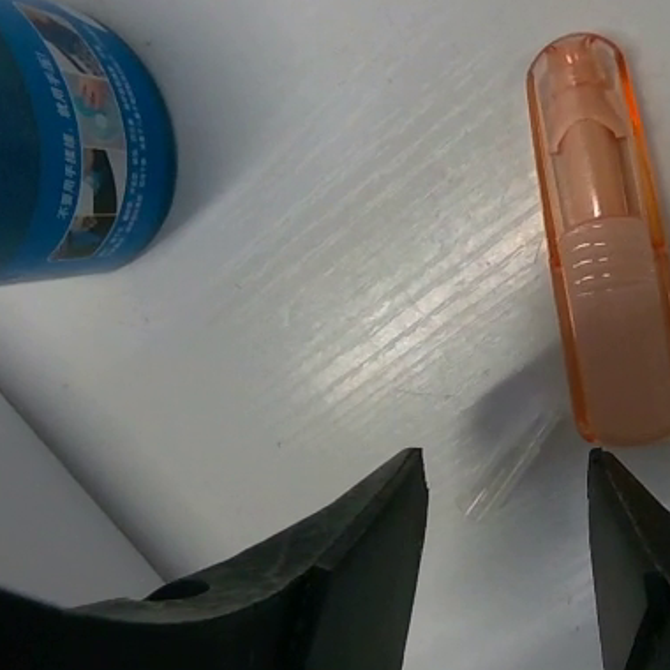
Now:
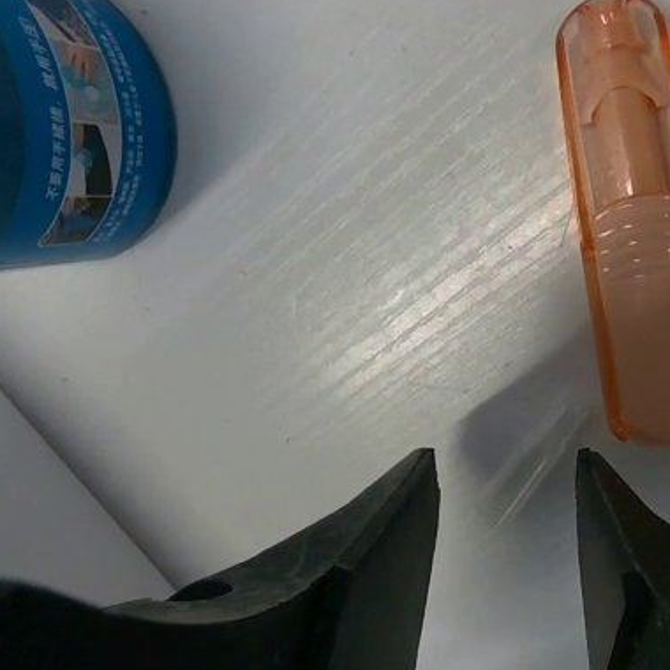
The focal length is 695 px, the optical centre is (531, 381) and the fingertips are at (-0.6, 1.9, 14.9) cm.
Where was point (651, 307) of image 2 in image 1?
[615, 320]
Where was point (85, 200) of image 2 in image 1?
[92, 218]
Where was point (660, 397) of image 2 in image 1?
[623, 402]
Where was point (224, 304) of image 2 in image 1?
[220, 315]
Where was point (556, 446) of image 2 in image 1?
[531, 448]
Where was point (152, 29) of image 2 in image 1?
[154, 59]
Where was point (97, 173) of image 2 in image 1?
[104, 194]
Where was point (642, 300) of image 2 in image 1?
[607, 313]
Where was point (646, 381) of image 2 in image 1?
[610, 387]
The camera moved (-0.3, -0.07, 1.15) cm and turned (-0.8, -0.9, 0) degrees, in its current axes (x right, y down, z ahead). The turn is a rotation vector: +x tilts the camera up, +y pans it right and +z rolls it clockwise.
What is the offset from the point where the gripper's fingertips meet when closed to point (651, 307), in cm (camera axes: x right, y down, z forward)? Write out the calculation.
Same point in image 1: (615, 320)
Lens distortion: small
Without the rotation = (615, 320) rotated by (0.8, 0.9, 0) degrees = (626, 310)
Disparity in x = 626 - 651 = -25 px
Pixels from centre = 626 - 531 = 95 px
Depth = (focal length × move right - pixels from centre × move ahead) / disparity = (695 × (-0.3) - 95 × 1.15) / (-25) = (-208.5 - 109.25) / (-25) = -317.75 / (-25) = 12.7 cm
Right of the camera = (x - centre x) × depth / focal length = (651 - 531) × 12.7 / 695 = 2.2 cm
Down from the camera = (y - centre y) × depth / focal length = (307 - 381) × 12.7 / 695 = -1.4 cm
From the fingertips = (right, down, depth) - fingertips = (2.2, -1.4, 12.7) - (-0.6, 1.9, 14.9) = (2.8, -3.3, -2.2) cm
Between the fingers? no
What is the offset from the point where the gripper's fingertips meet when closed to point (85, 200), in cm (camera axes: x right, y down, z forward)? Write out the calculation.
Same point in image 1: (92, 218)
Lens distortion: small
Without the rotation = (92, 218) rotated by (0.8, 0.9, 0) degrees = (106, 209)
Disparity in x = 106 - 85 = 21 px
Pixels from centre = 106 - 531 = -425 px
Depth = (focal length × move right - pixels from centre × move ahead) / disparity = (695 × (-0.3) - (-425) × 1.15) / 21 = (-208.5 - (-488.75)) / 21 = 280.25 / 21 = 13.3 cm
Right of the camera = (x - centre x) × depth / focal length = (85 - 531) × 13.3 / 695 = -8.5 cm
Down from the camera = (y - centre y) × depth / focal length = (200 - 381) × 13.3 / 695 = -3.5 cm
From the fingertips = (right, down, depth) - fingertips = (-8.5, -3.5, 13.3) - (-0.6, 1.9, 14.9) = (-7.9, -5.4, -1.6) cm
Between the fingers? no
